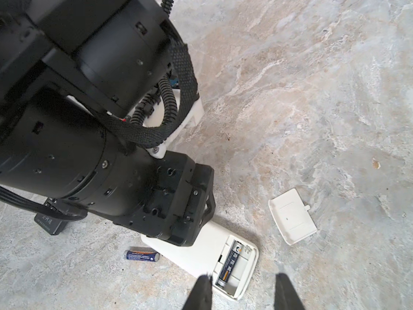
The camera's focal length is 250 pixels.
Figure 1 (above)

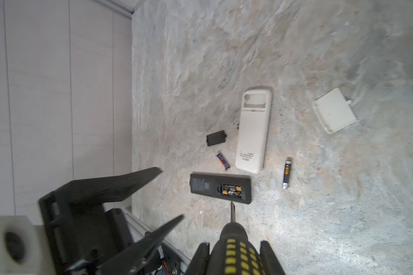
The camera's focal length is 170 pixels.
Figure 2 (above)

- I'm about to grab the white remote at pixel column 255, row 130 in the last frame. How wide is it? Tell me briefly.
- 5.4 cm, roughly.
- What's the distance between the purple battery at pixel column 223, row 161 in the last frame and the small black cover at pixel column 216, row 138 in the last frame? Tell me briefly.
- Around 5.3 cm.
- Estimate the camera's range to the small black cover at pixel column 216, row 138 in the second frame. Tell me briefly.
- Depth: 37.9 cm.
